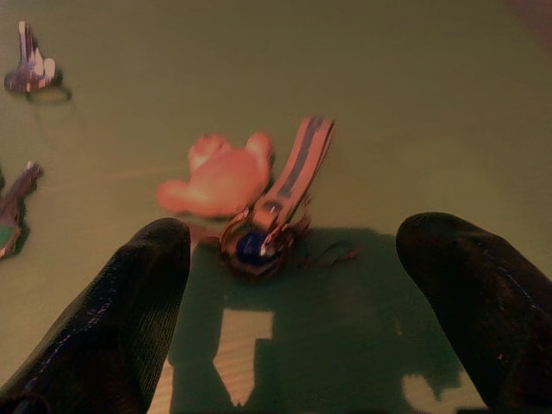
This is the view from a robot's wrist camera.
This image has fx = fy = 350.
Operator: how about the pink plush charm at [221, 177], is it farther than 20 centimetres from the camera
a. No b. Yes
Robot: a
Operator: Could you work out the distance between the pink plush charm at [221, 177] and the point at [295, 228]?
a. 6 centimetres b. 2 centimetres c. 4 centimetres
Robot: c
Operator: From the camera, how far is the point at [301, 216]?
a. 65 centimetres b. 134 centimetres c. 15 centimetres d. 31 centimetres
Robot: c
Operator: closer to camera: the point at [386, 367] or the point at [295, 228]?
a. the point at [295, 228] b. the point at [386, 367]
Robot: b
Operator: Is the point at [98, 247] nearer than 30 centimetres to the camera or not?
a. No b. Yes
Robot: b
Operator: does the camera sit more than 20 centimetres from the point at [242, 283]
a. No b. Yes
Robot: a
